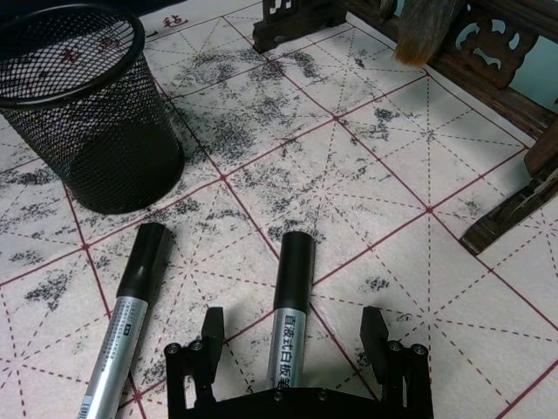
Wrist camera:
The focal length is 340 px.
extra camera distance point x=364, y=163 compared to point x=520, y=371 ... 7.4 centimeters
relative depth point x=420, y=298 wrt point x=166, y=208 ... -4.1 centimeters
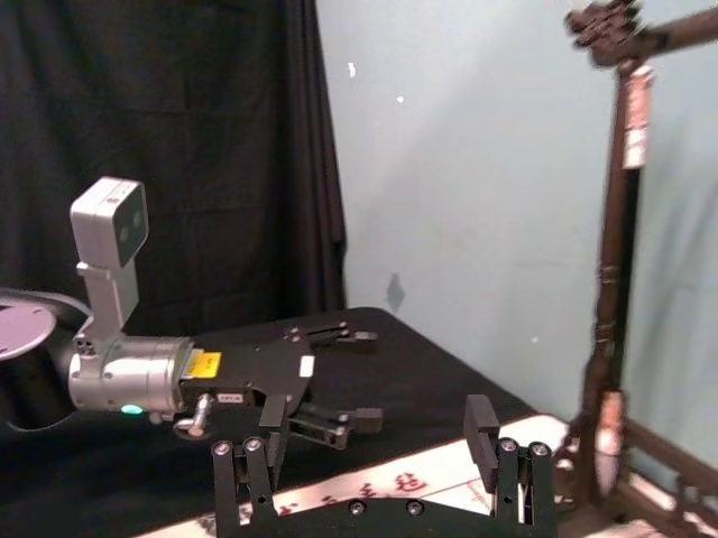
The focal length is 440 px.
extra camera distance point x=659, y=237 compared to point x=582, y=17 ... 7.3 centimeters
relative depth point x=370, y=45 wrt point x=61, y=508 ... 35.8 centimeters
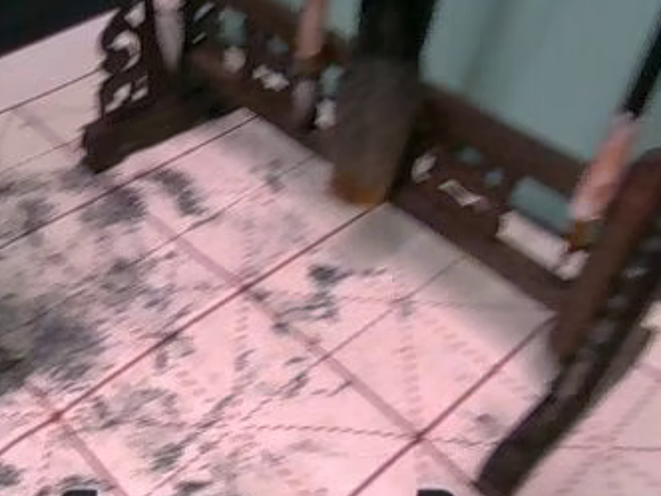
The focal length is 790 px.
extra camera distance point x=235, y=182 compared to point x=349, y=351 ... 7.3 centimeters
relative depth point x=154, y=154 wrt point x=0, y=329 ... 9.7 centimeters
